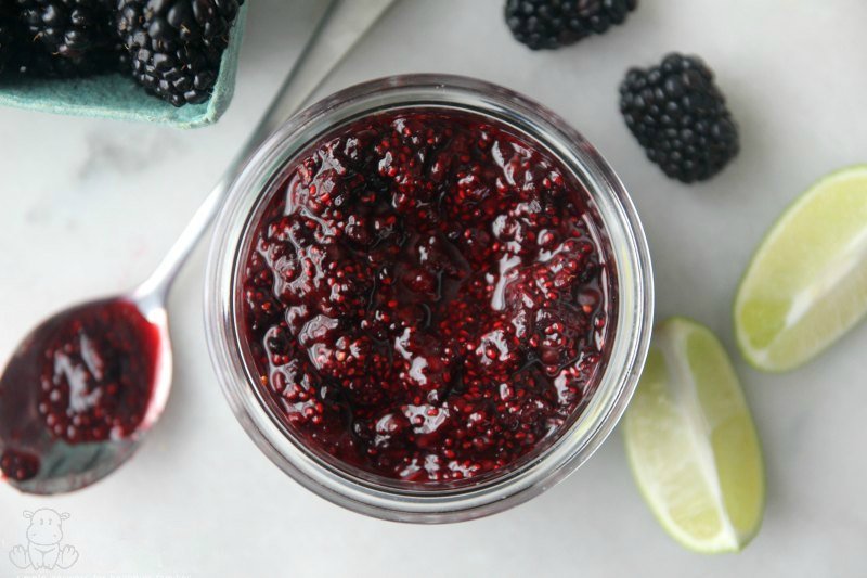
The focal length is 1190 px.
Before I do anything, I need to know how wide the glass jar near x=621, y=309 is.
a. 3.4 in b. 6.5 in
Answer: a
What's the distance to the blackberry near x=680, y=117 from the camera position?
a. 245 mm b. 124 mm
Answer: a
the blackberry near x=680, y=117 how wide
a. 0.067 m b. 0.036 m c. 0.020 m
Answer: c
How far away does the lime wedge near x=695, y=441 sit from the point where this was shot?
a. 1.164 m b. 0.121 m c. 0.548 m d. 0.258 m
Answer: d
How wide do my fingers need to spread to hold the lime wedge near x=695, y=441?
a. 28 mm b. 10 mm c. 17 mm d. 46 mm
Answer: a
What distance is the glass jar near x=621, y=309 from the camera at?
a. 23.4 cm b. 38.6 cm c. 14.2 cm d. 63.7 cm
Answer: a
